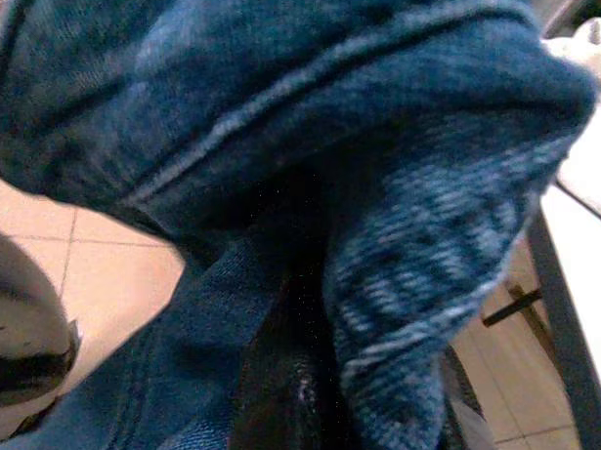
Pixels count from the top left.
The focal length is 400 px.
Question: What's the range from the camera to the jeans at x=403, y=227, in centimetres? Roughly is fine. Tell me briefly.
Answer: The depth of the jeans at x=403, y=227 is 5 centimetres.

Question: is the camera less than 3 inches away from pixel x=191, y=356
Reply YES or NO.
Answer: NO

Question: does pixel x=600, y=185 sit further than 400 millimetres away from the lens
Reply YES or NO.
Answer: NO

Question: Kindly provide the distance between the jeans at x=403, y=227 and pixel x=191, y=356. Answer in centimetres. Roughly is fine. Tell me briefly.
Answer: The jeans at x=403, y=227 and pixel x=191, y=356 are 7 centimetres apart.

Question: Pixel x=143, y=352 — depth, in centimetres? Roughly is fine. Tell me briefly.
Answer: The distance between the lens and pixel x=143, y=352 is 11 centimetres.

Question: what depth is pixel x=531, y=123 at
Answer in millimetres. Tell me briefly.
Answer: The camera sees pixel x=531, y=123 at a depth of 53 millimetres.

